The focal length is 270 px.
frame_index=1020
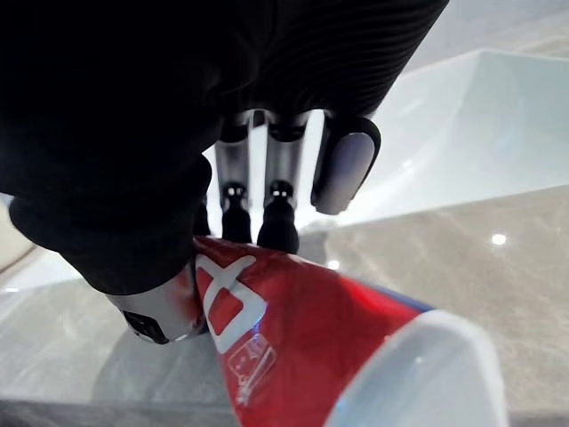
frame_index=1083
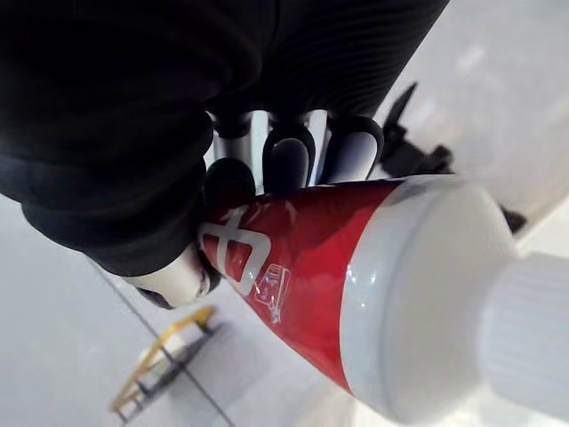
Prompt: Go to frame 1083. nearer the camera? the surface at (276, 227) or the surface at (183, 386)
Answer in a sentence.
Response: In the depth comparison of the surface at (276, 227) and the surface at (183, 386), the closer one is the surface at (276, 227).

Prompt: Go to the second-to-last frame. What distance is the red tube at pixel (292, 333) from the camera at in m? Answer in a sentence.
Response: The photo places the red tube at pixel (292, 333) at a depth of 0.066 meters.

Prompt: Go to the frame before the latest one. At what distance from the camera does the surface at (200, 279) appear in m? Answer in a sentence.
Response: The surface at (200, 279) appears at a camera distance of 0.084 meters.

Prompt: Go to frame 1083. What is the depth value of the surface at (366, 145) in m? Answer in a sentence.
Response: Measured from the camera, the surface at (366, 145) is 0.093 meters away.

